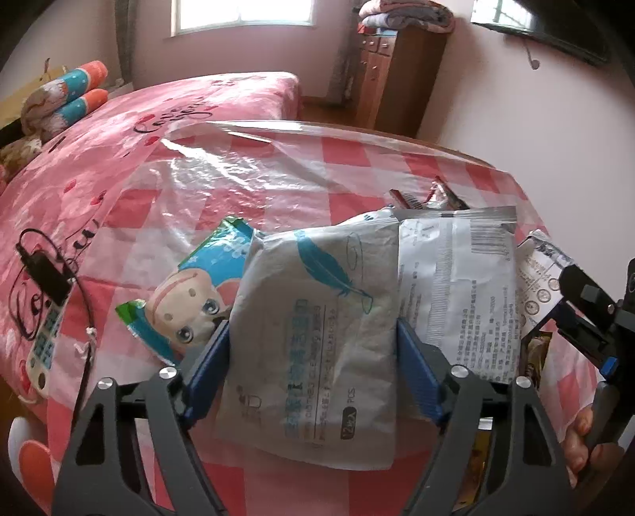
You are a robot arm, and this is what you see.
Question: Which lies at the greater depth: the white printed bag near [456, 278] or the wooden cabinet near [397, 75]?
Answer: the wooden cabinet

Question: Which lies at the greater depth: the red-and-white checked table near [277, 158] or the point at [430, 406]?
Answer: the red-and-white checked table near [277, 158]

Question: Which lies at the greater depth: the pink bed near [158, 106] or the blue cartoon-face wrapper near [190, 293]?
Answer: the pink bed

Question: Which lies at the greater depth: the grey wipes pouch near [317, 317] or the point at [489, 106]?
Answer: the point at [489, 106]

